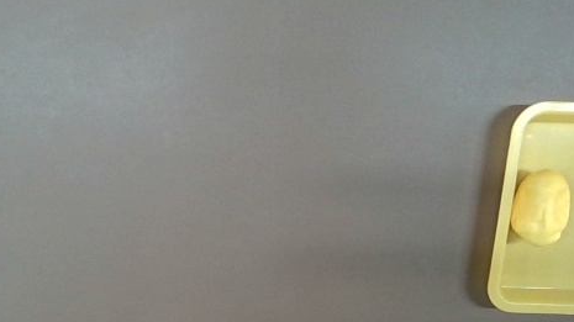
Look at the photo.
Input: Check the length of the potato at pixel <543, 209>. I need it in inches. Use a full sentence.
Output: From one end to the other, the potato at pixel <543, 209> is roughly 3.6 in.
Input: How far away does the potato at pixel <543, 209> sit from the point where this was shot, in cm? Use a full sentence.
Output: The distance between the lens and the potato at pixel <543, 209> is 55.2 cm.
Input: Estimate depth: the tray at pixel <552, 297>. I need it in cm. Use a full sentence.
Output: From the lens, the tray at pixel <552, 297> is about 61.5 cm away.
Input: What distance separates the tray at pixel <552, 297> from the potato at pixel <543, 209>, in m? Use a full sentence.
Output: The actual distance between the tray at pixel <552, 297> and the potato at pixel <543, 209> is close to 0.140 m.
